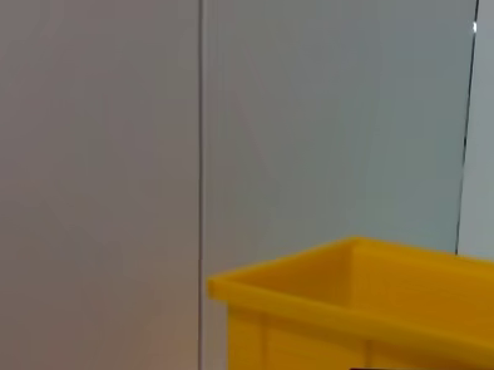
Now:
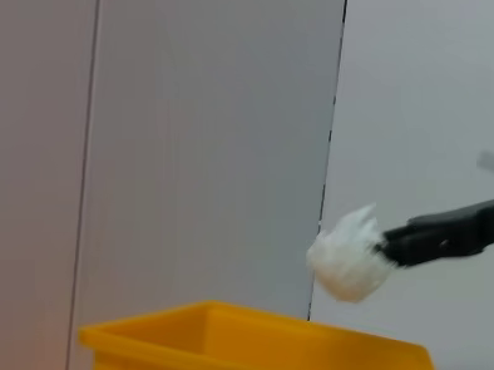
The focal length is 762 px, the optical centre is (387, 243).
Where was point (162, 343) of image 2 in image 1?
[304, 290]
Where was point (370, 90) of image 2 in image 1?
out of view
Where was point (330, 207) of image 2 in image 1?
[476, 121]
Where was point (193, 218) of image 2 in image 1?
[327, 141]
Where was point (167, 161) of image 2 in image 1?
[294, 72]
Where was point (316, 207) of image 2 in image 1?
[461, 122]
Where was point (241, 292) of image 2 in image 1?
[384, 224]
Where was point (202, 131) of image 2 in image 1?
[331, 34]
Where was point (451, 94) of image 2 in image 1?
out of view
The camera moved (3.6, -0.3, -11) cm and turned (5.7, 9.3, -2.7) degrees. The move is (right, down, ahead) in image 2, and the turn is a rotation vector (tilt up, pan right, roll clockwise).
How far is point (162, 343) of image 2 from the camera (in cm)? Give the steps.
Match in image 1: (304, 290)
Lens distortion: small
With the camera's turn undone = (304, 290) rotated by (-5.7, -9.3, 2.7) degrees = (170, 363)
Parallax in y = 363 - 343 = 20 px
Pixels from centre = 363 - 243 = 120 px
Depth = (focal length * move down - pixels from centre * move ahead) / parallax = (762 * (-0.3) - 120 * (-11)) / 20 = (-228.6 - (-1320)) / 20 = 1091.4 / 20 = 54.6 cm
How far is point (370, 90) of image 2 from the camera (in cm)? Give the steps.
Match in image 1: out of view, so can't triangulate
Estimated depth: about 90.5 cm
